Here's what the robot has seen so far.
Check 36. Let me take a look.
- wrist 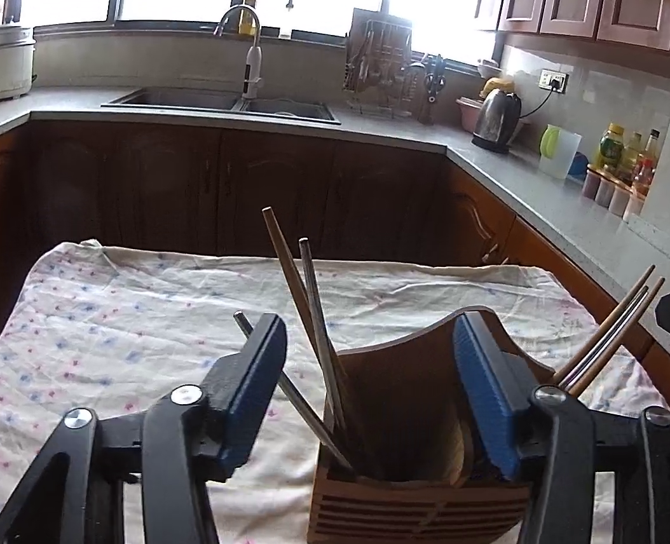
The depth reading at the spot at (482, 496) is 18.3 cm.
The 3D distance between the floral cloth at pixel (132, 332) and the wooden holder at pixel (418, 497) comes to 33.5 cm.
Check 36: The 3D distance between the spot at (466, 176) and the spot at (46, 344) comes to 107.4 cm.
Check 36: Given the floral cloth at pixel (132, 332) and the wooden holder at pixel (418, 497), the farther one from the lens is the floral cloth.
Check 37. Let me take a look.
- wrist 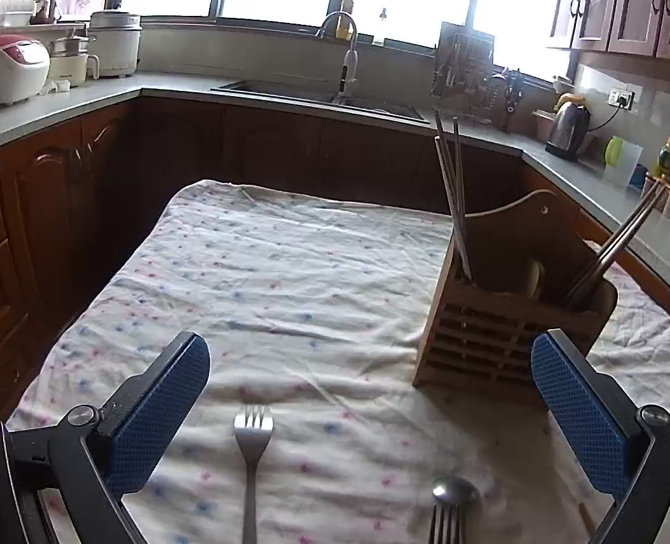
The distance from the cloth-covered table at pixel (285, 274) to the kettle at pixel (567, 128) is 133.5 cm.
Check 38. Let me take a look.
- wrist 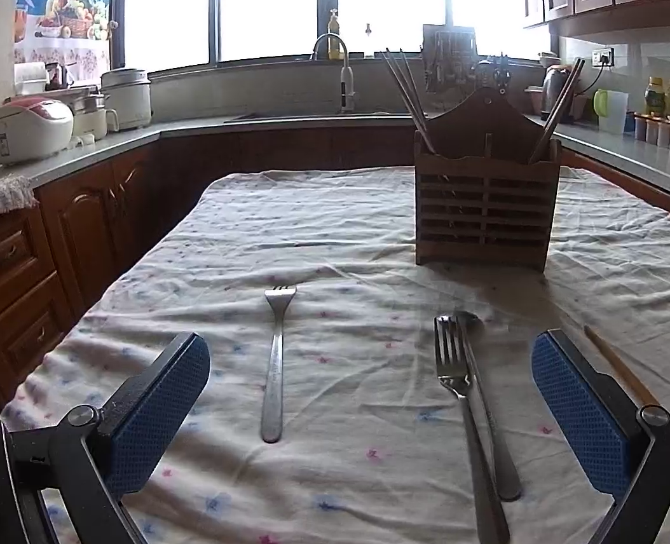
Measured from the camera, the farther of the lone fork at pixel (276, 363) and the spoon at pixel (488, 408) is the lone fork.
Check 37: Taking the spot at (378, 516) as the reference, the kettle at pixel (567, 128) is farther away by 100.7 cm.
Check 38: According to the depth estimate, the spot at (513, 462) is 18.4 cm from the camera.
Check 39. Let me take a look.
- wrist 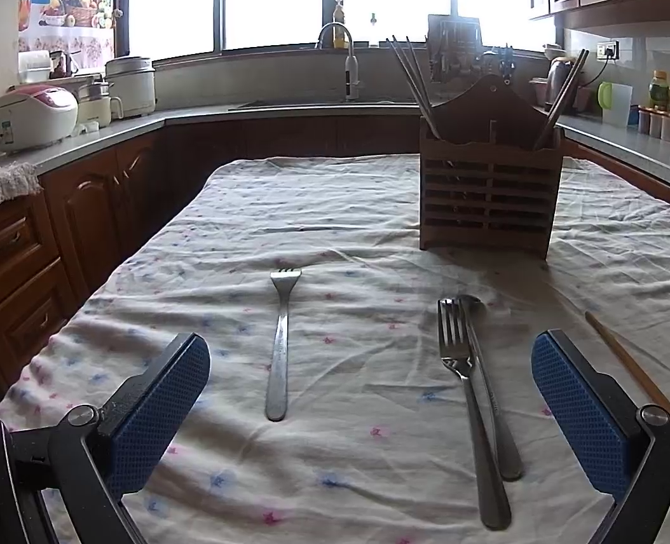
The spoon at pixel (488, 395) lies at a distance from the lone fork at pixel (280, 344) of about 14.8 cm.
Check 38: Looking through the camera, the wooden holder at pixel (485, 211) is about 36.7 cm away.
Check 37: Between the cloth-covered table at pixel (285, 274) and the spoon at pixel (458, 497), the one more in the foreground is the spoon.
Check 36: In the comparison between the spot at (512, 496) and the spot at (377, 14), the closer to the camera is the spot at (512, 496).
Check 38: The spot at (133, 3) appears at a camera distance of 178.1 cm.
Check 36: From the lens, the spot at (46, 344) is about 33.3 cm away.
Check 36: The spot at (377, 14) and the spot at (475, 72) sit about 61.7 cm from each other.
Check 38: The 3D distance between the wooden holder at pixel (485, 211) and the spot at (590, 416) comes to 32.3 cm.
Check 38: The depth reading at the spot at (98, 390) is 24.3 cm.
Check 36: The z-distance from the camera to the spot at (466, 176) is 107.1 cm.
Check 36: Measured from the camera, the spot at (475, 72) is 166.8 cm away.
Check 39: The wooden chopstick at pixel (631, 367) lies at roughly 21.8 cm from the camera.
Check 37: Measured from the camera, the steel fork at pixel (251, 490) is 23.5 cm away.
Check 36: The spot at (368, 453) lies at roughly 19.3 cm from the camera.
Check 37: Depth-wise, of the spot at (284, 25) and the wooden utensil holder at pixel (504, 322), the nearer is the wooden utensil holder at pixel (504, 322).
